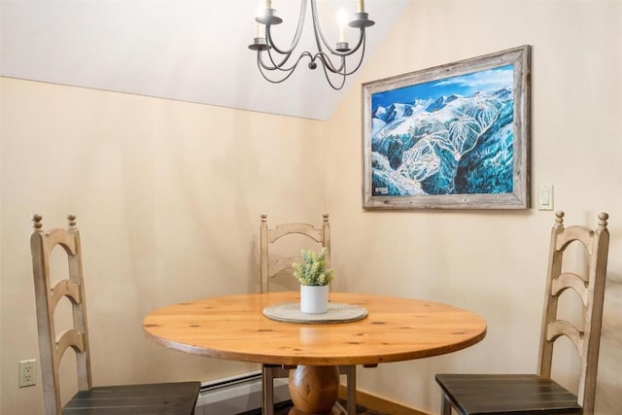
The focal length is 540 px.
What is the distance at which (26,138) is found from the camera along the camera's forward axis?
7.42ft

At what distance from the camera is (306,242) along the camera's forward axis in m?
3.31

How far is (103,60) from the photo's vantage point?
2.41 m

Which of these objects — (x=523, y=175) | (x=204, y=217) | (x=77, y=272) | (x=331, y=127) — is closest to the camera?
(x=77, y=272)

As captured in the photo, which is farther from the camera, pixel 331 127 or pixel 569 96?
pixel 331 127

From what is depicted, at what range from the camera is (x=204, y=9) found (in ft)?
8.18

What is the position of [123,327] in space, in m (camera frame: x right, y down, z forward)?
(-0.88, 0.56, 2.56)

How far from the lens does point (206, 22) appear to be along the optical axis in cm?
255

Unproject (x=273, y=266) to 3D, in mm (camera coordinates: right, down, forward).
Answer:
(-197, 312, 2865)

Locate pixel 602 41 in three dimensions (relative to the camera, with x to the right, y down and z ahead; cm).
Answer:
(115, -66, 216)

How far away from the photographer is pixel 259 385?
3.00 m

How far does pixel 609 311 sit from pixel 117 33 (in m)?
2.34

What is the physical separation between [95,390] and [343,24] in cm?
159

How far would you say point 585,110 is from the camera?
7.25ft

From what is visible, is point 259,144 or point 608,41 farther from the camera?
point 259,144

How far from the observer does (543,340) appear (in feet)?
6.84

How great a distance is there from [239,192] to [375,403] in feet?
4.65

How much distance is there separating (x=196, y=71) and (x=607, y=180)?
6.27 feet

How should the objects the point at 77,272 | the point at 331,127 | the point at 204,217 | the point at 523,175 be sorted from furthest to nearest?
1. the point at 331,127
2. the point at 204,217
3. the point at 523,175
4. the point at 77,272

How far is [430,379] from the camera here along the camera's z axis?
2.83 metres

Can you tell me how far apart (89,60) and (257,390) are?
1877mm

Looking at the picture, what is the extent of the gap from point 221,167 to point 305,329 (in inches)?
56.0

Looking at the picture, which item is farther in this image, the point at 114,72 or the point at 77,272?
the point at 114,72
